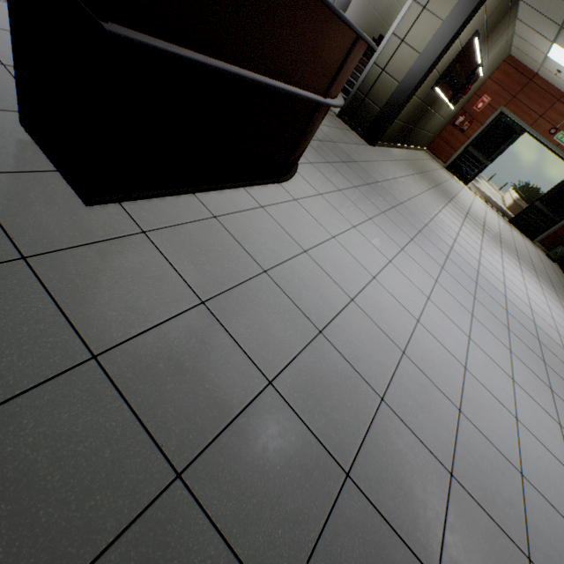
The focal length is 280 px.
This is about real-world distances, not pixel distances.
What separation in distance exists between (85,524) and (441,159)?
12.8 metres

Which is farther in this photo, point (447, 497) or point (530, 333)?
point (530, 333)

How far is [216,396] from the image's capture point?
1137mm

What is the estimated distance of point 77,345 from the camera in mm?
1005

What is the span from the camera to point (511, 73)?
8766mm

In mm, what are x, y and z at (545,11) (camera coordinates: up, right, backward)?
(5124, 4990, -5332)

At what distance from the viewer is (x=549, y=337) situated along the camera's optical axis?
3875 millimetres

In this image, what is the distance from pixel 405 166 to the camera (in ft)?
21.7

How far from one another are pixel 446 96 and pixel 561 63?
2634 millimetres

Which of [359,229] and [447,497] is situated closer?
[447,497]

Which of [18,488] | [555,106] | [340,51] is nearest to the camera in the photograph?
[18,488]

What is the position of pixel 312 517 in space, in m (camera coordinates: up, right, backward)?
(-0.87, 0.11, -1.04)

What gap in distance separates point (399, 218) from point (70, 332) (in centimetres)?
386

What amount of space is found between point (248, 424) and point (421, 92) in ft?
23.3

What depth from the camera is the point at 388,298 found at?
7.64ft

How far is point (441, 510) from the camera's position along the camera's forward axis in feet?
4.36

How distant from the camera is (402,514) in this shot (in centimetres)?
122

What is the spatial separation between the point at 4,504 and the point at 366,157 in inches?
226

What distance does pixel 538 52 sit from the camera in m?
7.13

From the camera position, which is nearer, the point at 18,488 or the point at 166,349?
the point at 18,488

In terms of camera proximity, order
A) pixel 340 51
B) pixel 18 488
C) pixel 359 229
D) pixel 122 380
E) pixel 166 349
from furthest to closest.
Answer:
pixel 359 229 > pixel 340 51 > pixel 166 349 > pixel 122 380 > pixel 18 488

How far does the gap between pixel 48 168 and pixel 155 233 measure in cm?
60

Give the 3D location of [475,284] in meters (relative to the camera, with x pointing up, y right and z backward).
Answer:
(-0.03, 2.55, -3.72)
